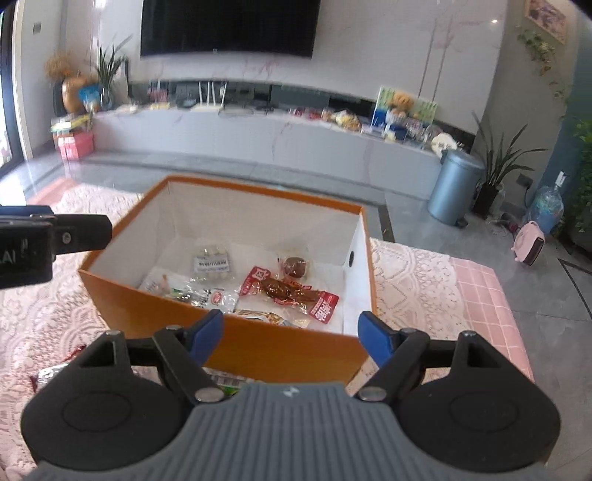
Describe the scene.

A black gripper with blue-tipped fingers faces an open box with white inner walls and an orange rim, holding several packaged snacks. The box sits on a lace-patterned cloth with pink sections, and a few more packets lie outside it. Behind it are a long pale ledge covered with assorted items, a wall-mounted screen, potted plants and a grey bin.

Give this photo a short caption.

Gripper facing a box of packaged snacks

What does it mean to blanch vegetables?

Boil them briefly, then cool them quickly

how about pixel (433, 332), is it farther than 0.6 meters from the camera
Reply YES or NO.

NO

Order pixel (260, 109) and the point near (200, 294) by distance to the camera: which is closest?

the point near (200, 294)

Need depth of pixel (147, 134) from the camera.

around 1.6 meters

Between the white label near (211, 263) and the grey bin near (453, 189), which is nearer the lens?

the white label

